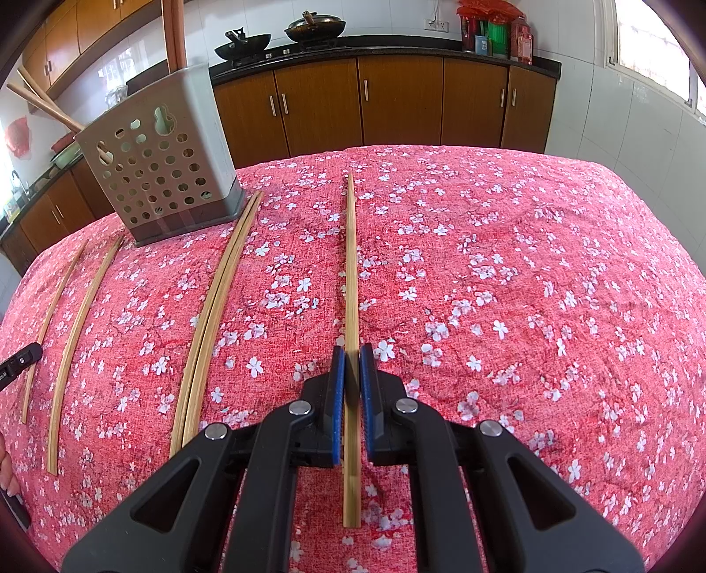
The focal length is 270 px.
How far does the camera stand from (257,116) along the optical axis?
1056 millimetres

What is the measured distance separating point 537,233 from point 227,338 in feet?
0.78

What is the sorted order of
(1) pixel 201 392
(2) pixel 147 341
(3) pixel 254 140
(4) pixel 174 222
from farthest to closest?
(3) pixel 254 140, (4) pixel 174 222, (2) pixel 147 341, (1) pixel 201 392

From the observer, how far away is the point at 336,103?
3.488 ft

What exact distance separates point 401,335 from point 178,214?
0.22 m

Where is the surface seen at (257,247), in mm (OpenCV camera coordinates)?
(-70, -28, 191)

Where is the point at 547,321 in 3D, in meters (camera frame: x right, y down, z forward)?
(0.114, 0.020, 0.129)

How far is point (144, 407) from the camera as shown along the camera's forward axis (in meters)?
0.11

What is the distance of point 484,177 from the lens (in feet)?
0.80

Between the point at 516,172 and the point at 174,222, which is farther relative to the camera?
the point at 516,172

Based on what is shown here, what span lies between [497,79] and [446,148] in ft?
4.15

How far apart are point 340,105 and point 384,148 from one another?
104.2cm

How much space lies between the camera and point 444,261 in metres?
0.17

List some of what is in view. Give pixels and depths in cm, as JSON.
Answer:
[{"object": "clothed table", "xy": [530, 287], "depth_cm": 14.7}, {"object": "holder", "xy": [163, 176], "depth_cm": 17.5}]

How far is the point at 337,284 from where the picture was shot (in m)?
0.16

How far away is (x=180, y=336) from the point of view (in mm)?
143

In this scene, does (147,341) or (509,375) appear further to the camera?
(147,341)

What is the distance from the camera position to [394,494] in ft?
0.28
